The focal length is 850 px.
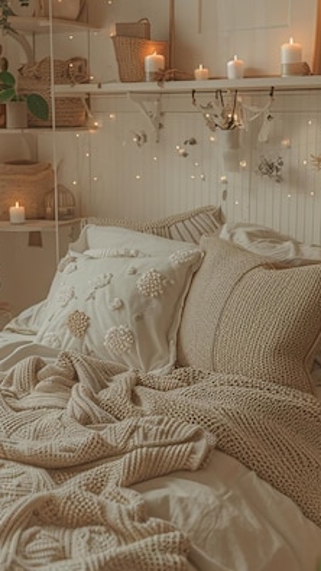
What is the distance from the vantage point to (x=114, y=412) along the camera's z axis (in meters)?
1.92

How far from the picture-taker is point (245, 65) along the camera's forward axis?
9.18ft

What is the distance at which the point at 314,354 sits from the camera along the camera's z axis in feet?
7.23

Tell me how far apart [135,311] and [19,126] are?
1180 mm

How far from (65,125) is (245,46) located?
2.61ft

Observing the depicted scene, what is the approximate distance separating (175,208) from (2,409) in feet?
4.48

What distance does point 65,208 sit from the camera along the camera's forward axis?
10.8 feet

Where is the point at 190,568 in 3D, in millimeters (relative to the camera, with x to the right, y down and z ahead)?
(50, 481, 1434)

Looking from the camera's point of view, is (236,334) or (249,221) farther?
(249,221)

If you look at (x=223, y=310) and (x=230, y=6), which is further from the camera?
(x=230, y=6)

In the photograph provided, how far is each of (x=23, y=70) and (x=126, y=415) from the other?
6.04 feet

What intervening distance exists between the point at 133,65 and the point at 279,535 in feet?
5.95

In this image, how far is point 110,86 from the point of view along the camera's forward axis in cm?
292

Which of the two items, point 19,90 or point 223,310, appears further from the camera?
point 19,90

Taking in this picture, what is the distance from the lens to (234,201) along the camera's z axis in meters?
2.92

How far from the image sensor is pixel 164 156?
3.07 meters

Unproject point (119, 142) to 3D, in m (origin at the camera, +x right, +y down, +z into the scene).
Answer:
(-0.15, -0.54, 3.19)

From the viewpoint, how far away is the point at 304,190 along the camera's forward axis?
2760mm

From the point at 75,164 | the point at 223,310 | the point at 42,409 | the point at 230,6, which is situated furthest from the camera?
the point at 75,164

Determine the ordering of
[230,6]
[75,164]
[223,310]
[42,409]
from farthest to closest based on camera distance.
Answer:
[75,164]
[230,6]
[223,310]
[42,409]

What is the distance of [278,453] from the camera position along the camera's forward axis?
182 centimetres

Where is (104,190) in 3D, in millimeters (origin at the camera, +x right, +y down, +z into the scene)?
(-214, -368, 3262)

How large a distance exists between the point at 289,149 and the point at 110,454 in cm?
145
